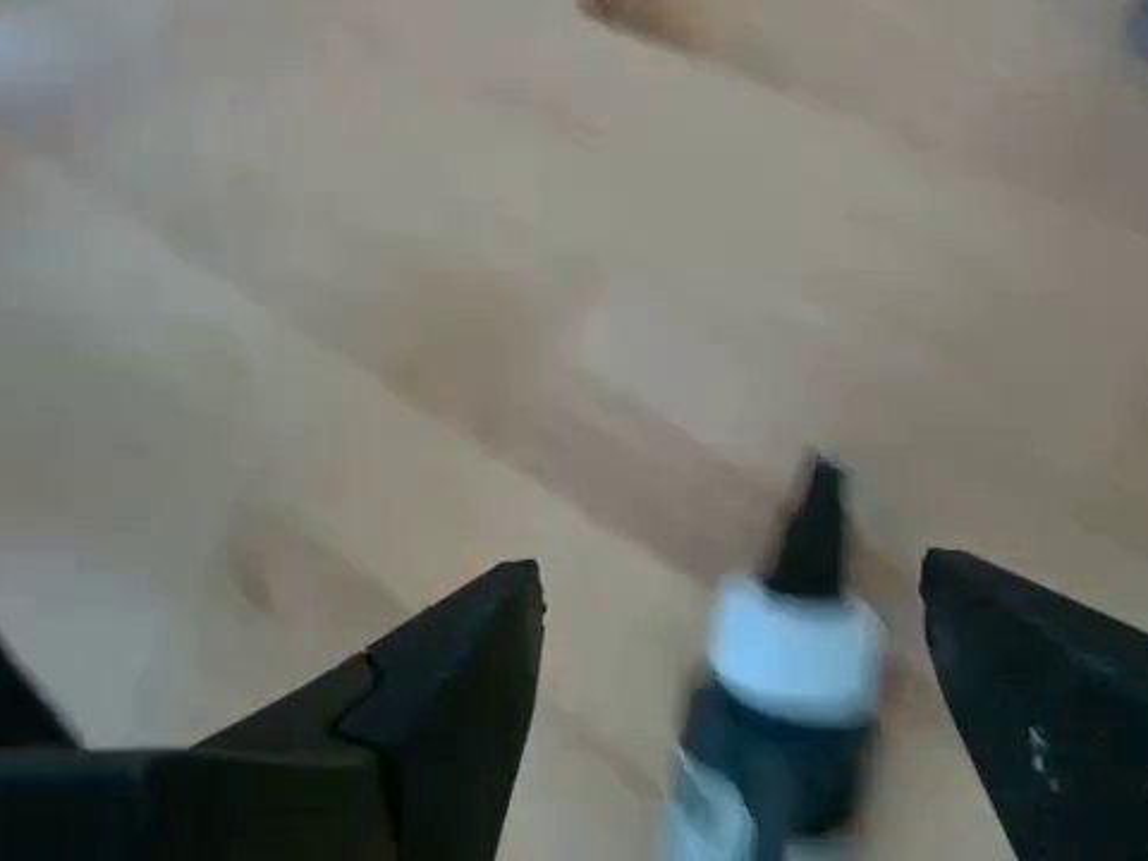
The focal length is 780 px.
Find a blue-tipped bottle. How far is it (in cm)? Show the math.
Pixel: (768, 766)
Edges: (709, 652), (878, 685)
Span in pixels = sqrt((878 - 709)^2 + (685 - 652)^2) = 172 px
Physical span ≈ 2.9 cm
Depth = focal length * physical span / span in pixels = 780 * 2.9 / 172 = 13.2 cm
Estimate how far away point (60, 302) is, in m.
0.21
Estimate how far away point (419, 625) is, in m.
0.08
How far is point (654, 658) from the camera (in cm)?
15.1
